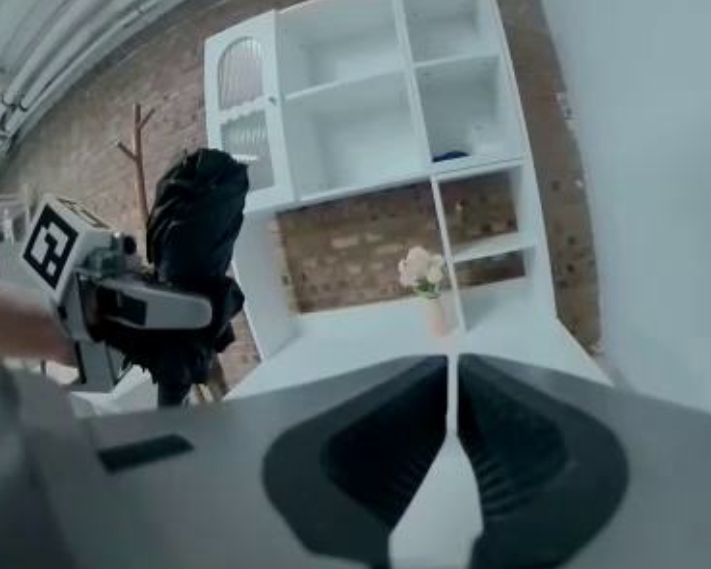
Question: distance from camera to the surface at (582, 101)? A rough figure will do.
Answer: 0.69 meters

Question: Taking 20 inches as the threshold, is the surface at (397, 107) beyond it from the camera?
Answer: Yes

